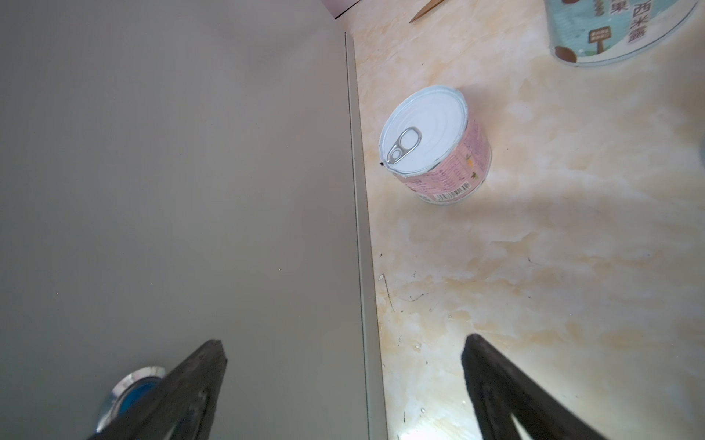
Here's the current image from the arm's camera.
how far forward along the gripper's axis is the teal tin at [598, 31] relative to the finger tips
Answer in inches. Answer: 5.2
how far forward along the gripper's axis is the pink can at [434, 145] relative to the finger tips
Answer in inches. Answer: 4.8
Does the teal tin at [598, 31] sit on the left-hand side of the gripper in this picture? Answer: no
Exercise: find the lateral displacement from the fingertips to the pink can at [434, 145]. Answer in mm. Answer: right 71
